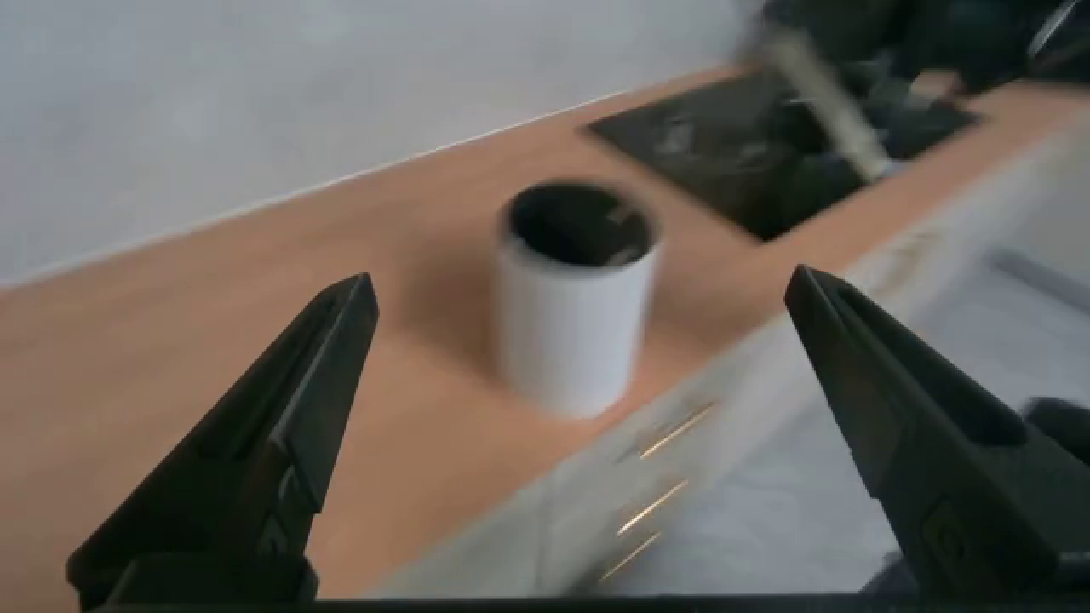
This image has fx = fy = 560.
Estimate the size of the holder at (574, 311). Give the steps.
True size: about 22.6 cm
Opposite edges: (567, 414), (585, 183)
Size in pixels = sqrt((585 - 567)^2 + (414 - 183)^2) = 232 px
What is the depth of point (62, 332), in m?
0.639
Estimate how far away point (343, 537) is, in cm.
48.3
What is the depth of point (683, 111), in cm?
109.8
